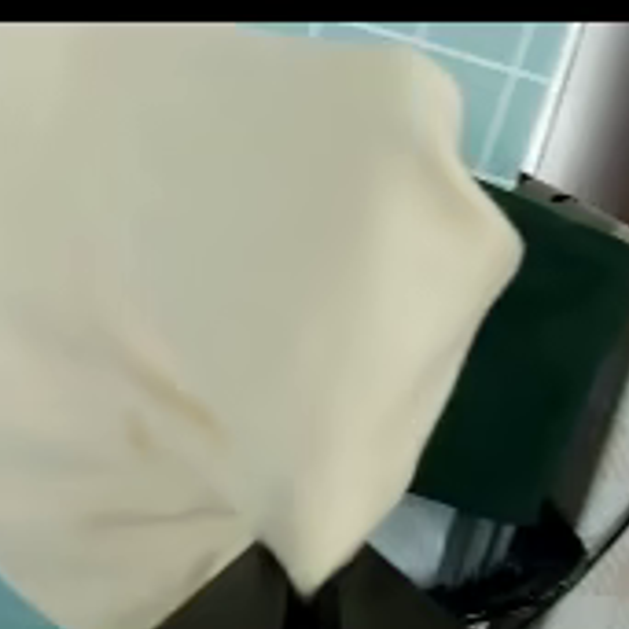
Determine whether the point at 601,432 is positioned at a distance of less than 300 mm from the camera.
no

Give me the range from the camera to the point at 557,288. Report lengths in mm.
I'd say 445 mm.

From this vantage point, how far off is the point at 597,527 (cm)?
46.2 cm.

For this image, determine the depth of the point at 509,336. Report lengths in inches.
17.5 in.

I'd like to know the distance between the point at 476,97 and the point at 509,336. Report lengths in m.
It comes to 0.126 m.

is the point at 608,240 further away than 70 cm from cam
no

